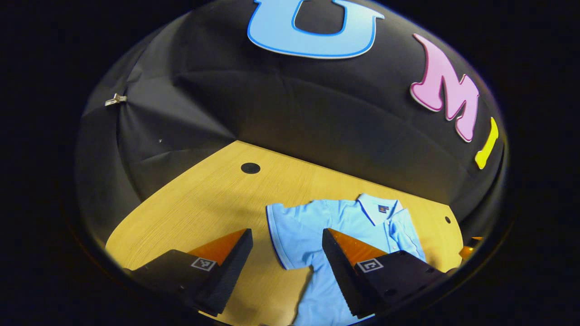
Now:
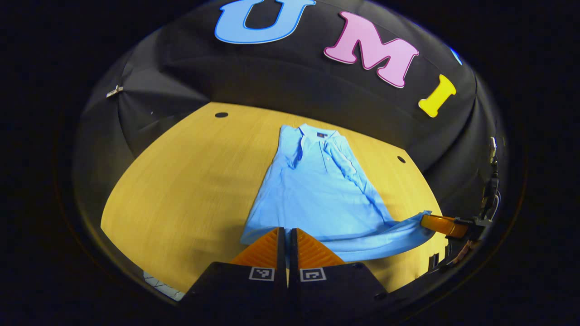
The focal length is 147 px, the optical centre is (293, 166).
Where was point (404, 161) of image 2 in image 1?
[449, 221]
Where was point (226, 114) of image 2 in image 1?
[258, 167]
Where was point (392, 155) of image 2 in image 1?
[441, 216]
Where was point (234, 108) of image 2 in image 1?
[268, 157]
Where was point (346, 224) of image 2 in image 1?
out of view
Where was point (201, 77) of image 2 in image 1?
[224, 100]
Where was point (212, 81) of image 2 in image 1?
[239, 110]
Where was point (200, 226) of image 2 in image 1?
out of view
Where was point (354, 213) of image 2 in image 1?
out of view
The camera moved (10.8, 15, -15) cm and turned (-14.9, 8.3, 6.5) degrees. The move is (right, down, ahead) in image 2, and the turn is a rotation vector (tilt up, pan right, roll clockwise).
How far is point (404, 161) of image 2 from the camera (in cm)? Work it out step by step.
In image 1: (449, 221)
Lens distortion: too large to triangulate
Depth ≈ 58.4 cm
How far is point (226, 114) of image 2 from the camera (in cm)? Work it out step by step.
In image 1: (258, 167)
Lens distortion: too large to triangulate
Depth ≈ 49.8 cm
